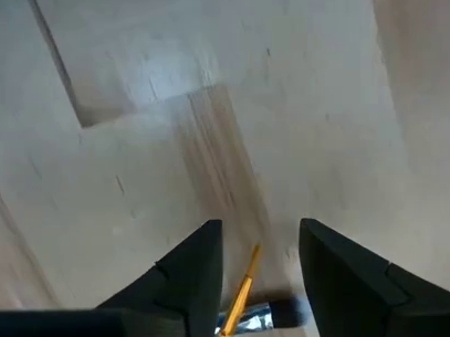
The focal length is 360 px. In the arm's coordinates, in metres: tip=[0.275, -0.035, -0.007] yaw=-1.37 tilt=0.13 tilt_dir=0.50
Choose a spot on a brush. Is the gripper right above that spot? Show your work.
Brush: at (239, 296)
Going straight down, the gripper lands at: (268, 231)
Gap right in the image: about -0.009 m
Gap up in the image: about -0.022 m
Image right, in the arm's axes = (cos(yaw), sin(yaw)) = (cos(-1.37), sin(-1.37)) = (0.199, -0.980)
Image up, in the arm's axes = (-sin(yaw), cos(yaw)) = (0.980, 0.199)
Move = gap right * image right + gap up * image up = -0.009 * (0.199, -0.980) + (-0.022) * (0.980, 0.199) = (-0.023, 0.004) m
Goal = tip + move = (0.275, -0.035) + (-0.023, 0.004) = (0.252, -0.031) m
Length of the move = sqrt((-0.023)^2 + 0.004^2) = 0.023 m
Lined up (within 0.02 m)? 0.023 >= 0.02, so no
